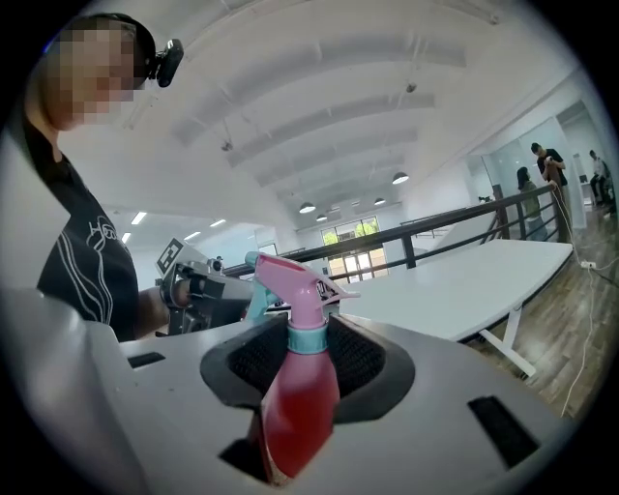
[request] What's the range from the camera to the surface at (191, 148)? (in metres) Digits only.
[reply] 2.70
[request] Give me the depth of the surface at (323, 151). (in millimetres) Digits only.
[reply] 4717
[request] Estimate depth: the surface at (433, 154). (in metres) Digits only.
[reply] 3.84
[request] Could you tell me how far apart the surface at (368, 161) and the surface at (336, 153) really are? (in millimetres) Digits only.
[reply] 1828
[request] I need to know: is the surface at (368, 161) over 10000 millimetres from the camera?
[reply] no
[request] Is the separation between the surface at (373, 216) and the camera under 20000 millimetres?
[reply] yes
